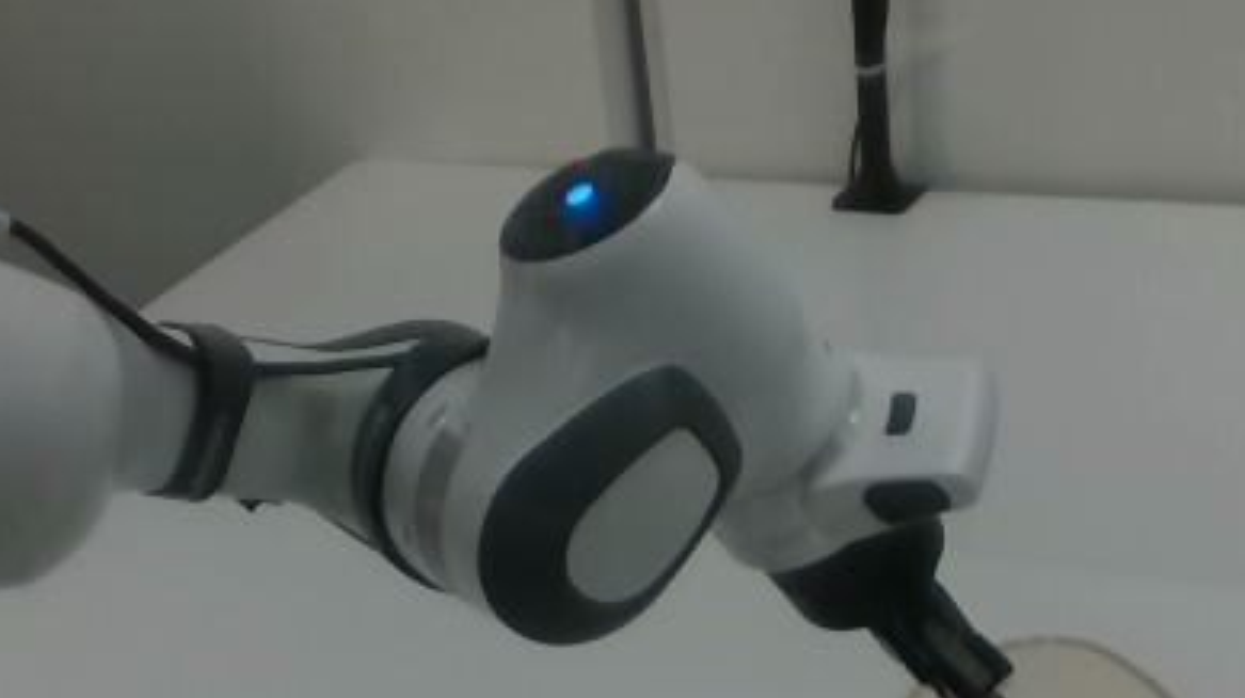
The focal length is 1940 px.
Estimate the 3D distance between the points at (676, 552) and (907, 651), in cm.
18.5
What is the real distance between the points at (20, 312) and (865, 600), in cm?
38.0
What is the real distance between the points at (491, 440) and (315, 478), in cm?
10.5
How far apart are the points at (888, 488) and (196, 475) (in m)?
0.263
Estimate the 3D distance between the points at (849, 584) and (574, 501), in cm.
16.7
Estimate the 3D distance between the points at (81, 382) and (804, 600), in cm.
34.7
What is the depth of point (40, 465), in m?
0.567
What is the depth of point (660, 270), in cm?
68.6
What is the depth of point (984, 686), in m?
0.825
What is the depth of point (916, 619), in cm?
82.3
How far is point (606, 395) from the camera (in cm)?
69.2
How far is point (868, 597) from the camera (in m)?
0.809
